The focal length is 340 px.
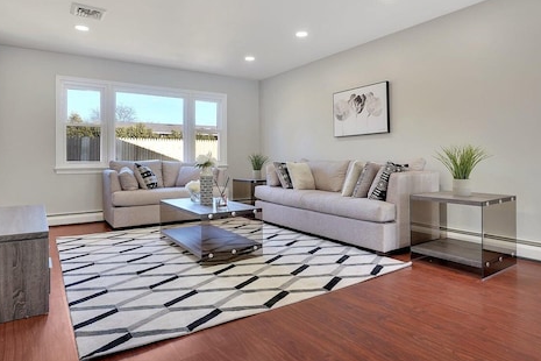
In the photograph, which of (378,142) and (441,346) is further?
(378,142)

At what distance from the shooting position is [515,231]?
314 centimetres

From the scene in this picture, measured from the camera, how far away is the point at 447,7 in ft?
11.1

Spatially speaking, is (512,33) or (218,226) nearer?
(512,33)

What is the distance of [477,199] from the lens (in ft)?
8.95

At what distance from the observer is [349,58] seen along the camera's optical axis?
4804 mm

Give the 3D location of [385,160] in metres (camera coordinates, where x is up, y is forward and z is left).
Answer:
(0.27, 4.38, -1.50)

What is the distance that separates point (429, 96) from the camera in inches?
150

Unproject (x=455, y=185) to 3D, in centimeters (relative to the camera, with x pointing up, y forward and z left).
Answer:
(-4, 303, -167)

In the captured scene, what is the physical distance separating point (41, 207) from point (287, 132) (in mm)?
3993

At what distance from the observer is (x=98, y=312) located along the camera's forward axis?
7.13 ft

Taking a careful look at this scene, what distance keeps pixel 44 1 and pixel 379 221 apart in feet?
12.7

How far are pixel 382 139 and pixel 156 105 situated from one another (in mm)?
3738

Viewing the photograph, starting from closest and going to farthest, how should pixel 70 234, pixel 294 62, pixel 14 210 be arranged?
pixel 14 210, pixel 70 234, pixel 294 62

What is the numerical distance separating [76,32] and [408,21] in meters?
3.95

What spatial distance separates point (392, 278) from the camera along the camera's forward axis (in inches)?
106

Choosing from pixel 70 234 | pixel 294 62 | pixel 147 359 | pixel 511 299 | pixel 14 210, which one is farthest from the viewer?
pixel 294 62

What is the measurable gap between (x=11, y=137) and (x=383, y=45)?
16.9ft

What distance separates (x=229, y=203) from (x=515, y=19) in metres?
3.26

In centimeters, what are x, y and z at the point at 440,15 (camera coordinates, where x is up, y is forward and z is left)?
(181, 359, -187)

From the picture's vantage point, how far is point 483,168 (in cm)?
335

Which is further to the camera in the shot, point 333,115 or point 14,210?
point 333,115

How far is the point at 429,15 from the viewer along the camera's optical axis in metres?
3.59
